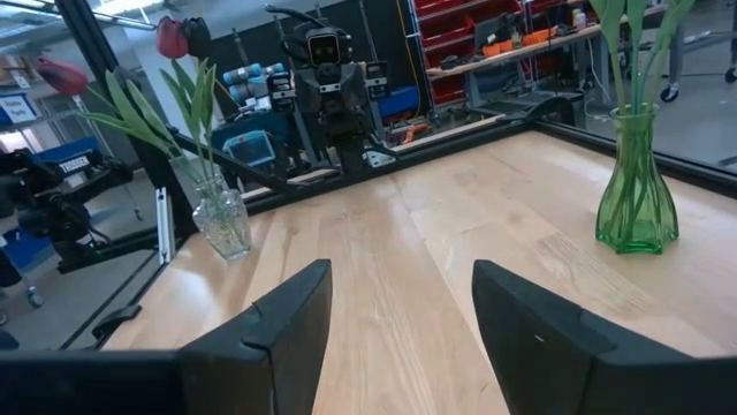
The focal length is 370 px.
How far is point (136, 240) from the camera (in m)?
0.767
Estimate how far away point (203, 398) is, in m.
0.039
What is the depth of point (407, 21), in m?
4.218
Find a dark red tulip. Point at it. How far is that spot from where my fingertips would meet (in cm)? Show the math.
Where the fingertips would meet: pixel (407, 272), depth ≈ 10.9 cm
Dark red tulip: pixel (173, 45), depth ≈ 44.0 cm
Ahead = object depth - fingertip depth = 44.0 - 10.9 = 33.1 cm
Right of the fingertips ≈ -24.7 cm
Down from the fingertips ≈ -21.3 cm
Straight-line distance = sqrt(ahead^2 + right^2 + down^2) = sqrt(33.1^2 + (-24.7)^2 + (-21.3)^2) = 46.5 cm
